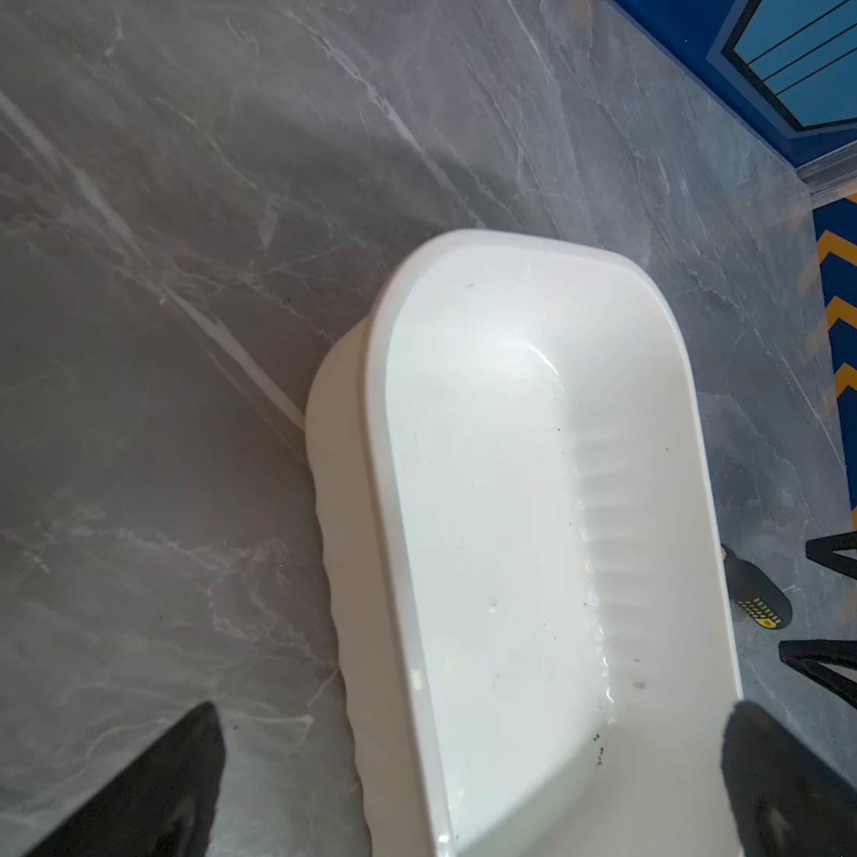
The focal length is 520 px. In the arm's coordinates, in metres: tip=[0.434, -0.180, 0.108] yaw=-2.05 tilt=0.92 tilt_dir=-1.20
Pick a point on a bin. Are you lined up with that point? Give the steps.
Bin: pixel (388, 433)
Where the gripper would land if lowered straight down: (281, 654)
Offset right in the picture: about -0.001 m
Offset up in the picture: about 0.057 m
Picture right, in the arm's axes = (cos(yaw), sin(yaw)) = (cos(-2.05), sin(-2.05)) = (-0.461, -0.887)
Picture up, in the arm's axes = (-sin(yaw), cos(yaw)) = (0.887, -0.461)
Move = offset right * picture right + offset up * picture up = -0.001 * (-0.461, -0.887) + 0.057 * (0.887, -0.461) = (0.051, -0.025) m
New position = tip + move = (0.434, -0.180) + (0.051, -0.025) = (0.485, -0.205) m
Distance to move = sqrt(0.051^2 + (-0.025)^2) = 0.057 m
Lined up (within 0.02 m)? 0.057 >= 0.02, so no
